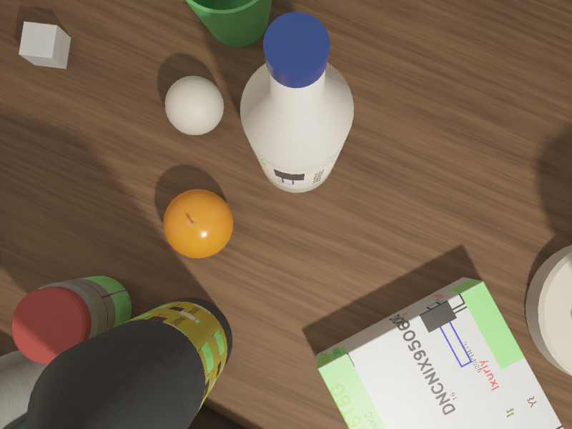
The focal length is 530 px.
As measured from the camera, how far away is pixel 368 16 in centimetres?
54.3

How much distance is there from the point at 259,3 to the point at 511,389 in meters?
0.399

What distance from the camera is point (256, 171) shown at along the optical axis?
0.536 meters

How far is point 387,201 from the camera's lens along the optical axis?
53.2cm

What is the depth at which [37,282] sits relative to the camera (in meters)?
0.535

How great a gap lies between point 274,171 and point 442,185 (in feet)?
0.678

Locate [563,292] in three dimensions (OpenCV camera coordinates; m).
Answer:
(0.258, 0.073, 0.488)

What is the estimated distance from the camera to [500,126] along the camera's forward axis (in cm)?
53.3

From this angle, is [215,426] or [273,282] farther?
[273,282]

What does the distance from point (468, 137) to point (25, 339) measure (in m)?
0.446

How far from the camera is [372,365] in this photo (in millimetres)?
466

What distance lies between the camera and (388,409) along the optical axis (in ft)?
1.520

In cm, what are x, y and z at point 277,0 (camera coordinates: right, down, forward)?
(-0.9, -22.3, 54.6)

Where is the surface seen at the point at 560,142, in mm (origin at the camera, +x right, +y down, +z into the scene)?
(277, -73, 531)

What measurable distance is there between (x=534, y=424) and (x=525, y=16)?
39.6 centimetres

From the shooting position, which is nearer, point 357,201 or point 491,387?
point 491,387

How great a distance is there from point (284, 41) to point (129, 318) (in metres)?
0.374

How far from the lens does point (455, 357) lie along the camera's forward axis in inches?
18.28

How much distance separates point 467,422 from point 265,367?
19.3cm

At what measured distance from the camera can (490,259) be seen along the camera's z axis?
52.6 centimetres
